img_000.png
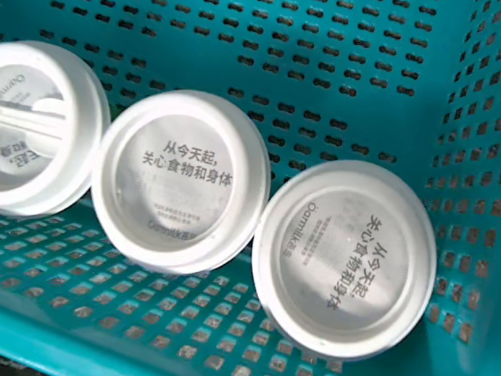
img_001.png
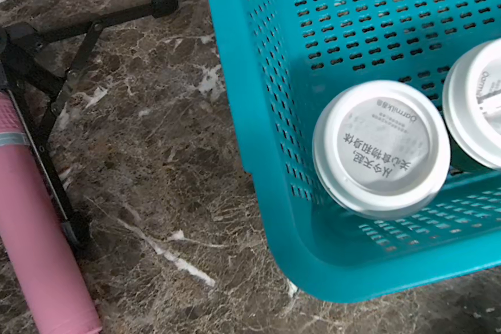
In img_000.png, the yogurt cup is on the right.
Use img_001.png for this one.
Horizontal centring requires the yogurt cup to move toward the left.
